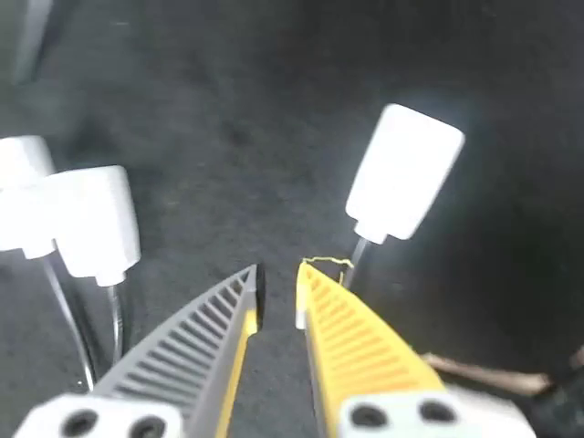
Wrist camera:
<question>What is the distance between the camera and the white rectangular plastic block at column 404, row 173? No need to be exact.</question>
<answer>18 centimetres.</answer>
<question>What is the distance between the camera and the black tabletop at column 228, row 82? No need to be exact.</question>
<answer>19 centimetres.</answer>
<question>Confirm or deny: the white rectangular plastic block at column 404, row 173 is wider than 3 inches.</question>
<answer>No.</answer>
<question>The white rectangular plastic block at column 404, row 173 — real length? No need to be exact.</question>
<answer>6 centimetres.</answer>
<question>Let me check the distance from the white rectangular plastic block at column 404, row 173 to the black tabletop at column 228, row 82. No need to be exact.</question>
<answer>9 centimetres.</answer>
